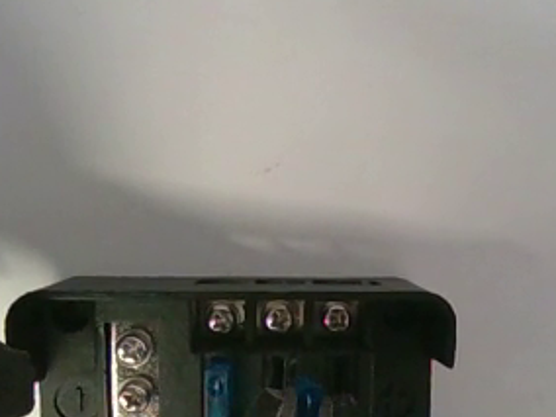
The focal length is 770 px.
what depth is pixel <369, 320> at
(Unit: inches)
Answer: about 6 inches
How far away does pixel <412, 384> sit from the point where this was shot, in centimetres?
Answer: about 16 centimetres
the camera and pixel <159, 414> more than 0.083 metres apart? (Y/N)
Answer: Y
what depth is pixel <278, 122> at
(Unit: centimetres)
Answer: about 18 centimetres
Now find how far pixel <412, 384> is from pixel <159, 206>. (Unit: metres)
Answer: about 0.07 metres
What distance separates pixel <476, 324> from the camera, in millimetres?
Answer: about 184 millimetres
